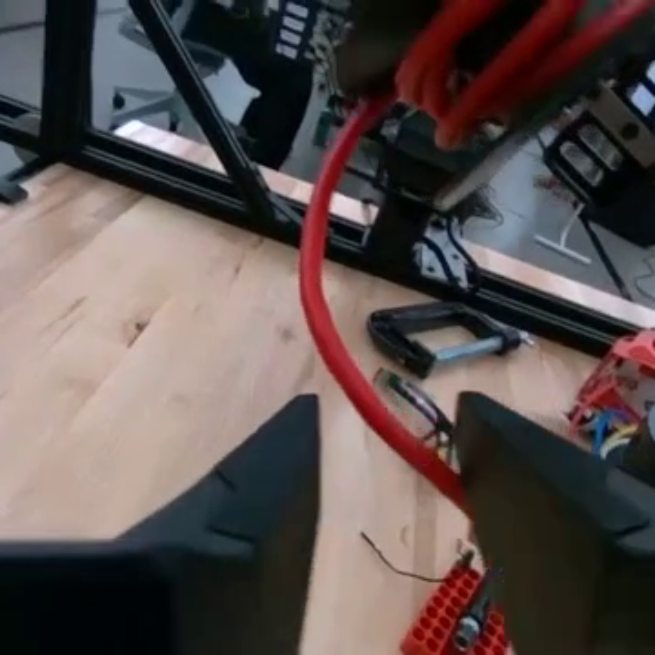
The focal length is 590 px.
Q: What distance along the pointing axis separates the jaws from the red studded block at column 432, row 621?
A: around 0.136 m
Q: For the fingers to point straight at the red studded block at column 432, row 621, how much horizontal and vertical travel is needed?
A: right 0.044 m and down 0.197 m
